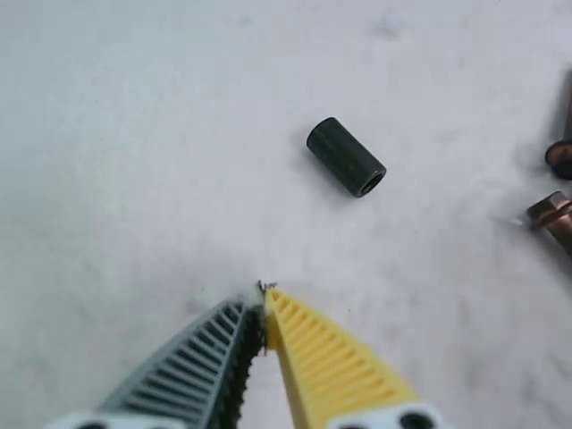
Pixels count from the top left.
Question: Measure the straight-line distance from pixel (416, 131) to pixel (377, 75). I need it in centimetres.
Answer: 4.0 centimetres.

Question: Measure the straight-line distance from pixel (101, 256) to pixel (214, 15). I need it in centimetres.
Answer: 15.2 centimetres.

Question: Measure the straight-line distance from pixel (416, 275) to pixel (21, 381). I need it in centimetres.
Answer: 16.1 centimetres.

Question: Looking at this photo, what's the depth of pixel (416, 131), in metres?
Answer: 0.202 metres.

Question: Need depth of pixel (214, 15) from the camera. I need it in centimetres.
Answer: 23.6 centimetres.

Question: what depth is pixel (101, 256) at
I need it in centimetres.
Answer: 17.4 centimetres.

